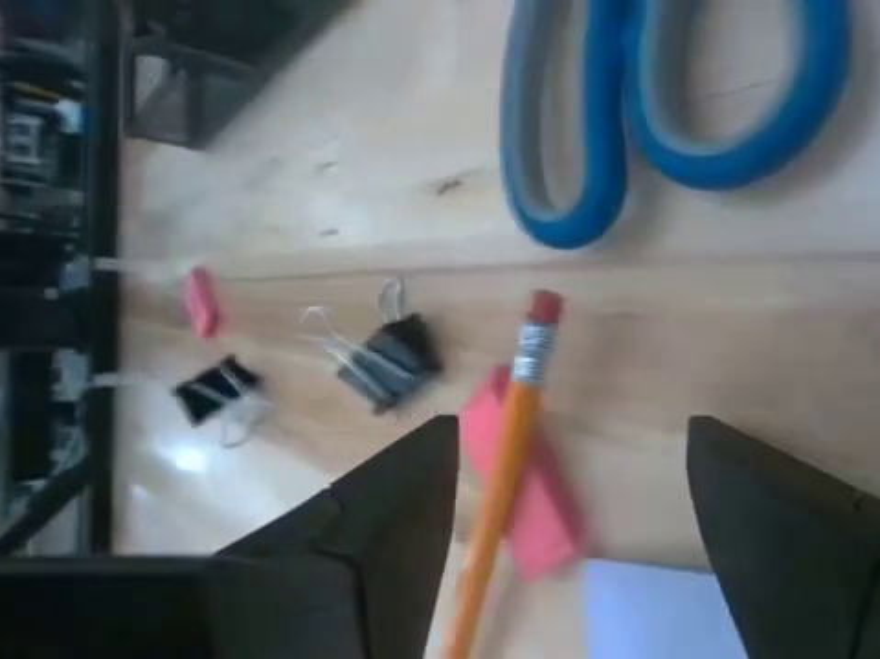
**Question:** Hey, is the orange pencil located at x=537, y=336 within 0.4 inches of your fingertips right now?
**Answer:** No

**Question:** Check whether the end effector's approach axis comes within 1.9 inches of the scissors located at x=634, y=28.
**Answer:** No

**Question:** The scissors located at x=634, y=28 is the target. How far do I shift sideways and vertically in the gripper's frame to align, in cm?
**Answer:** Right 1.2 centimeters, up 7.0 centimeters

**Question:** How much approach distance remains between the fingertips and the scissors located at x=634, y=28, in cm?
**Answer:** 2.9 centimeters

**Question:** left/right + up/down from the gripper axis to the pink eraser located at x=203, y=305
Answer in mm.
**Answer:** Left 187 millimeters, down 47 millimeters

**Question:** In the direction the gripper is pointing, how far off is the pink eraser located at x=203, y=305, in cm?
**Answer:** 22.1 centimeters

